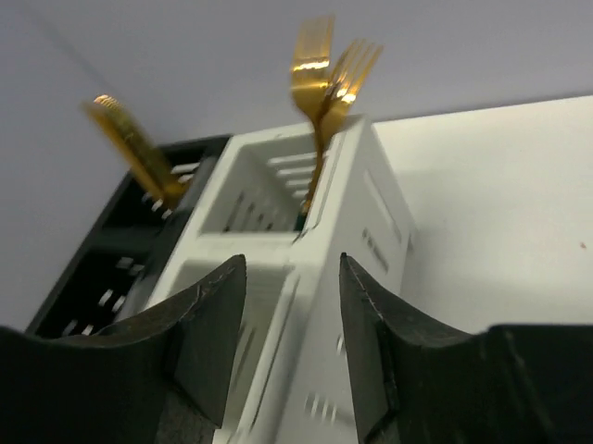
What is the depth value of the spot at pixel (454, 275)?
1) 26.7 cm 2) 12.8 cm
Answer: 1
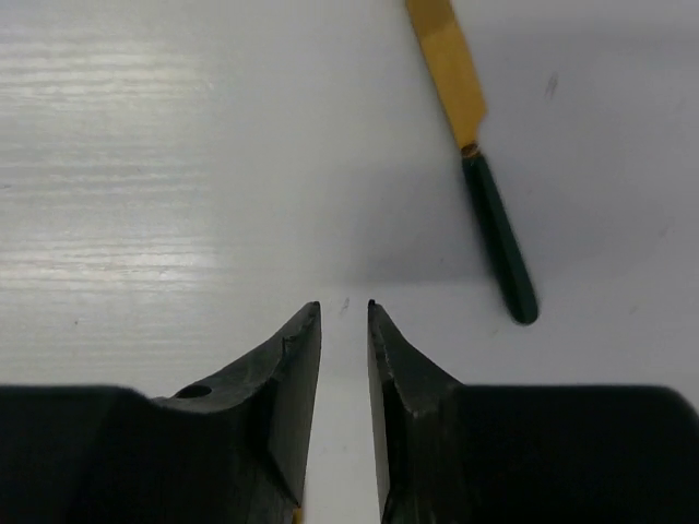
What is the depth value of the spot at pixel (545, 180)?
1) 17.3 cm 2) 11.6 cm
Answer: 1
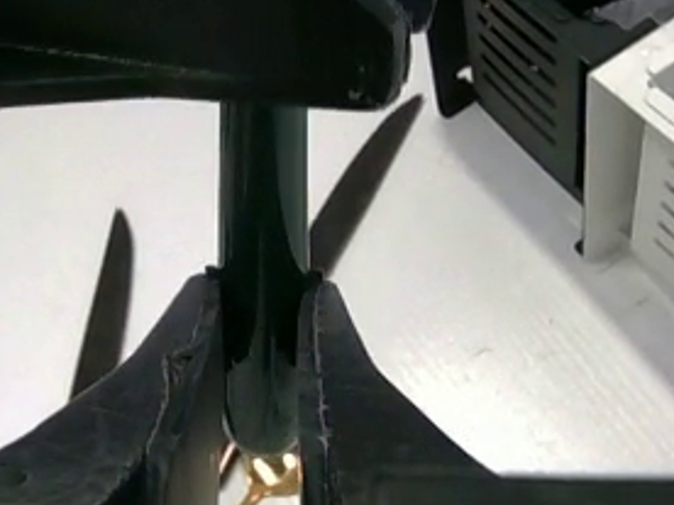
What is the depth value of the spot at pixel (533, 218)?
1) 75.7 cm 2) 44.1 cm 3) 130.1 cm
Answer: 2
